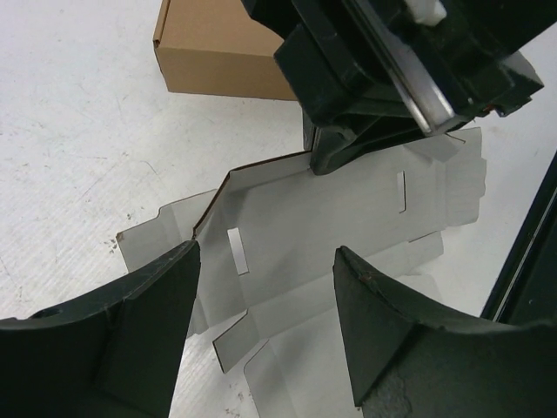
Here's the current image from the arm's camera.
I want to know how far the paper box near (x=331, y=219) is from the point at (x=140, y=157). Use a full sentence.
The distance of the paper box near (x=331, y=219) from the point at (x=140, y=157) is about 178 millimeters.
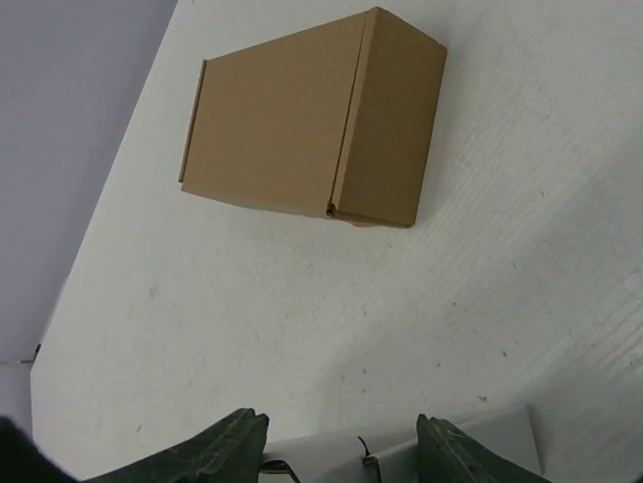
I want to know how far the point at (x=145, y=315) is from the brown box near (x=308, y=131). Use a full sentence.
The distance of the point at (x=145, y=315) from the brown box near (x=308, y=131) is about 351 millimeters.
